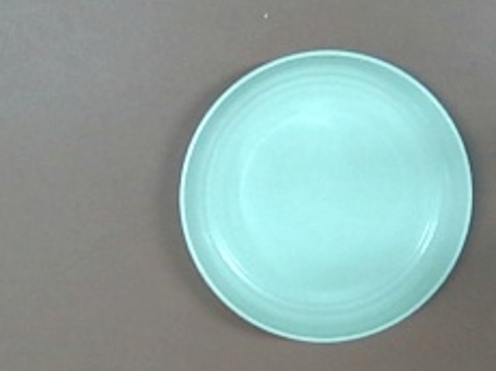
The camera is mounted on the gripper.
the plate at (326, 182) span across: 186 millimetres
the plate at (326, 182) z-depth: 541 millimetres
